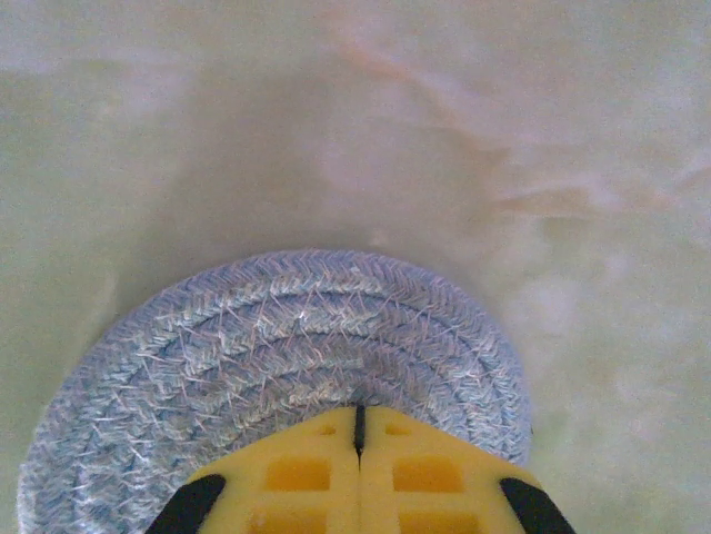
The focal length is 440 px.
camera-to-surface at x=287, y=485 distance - 7cm
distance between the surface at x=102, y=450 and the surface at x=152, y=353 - 2cm
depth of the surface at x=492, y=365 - 10cm
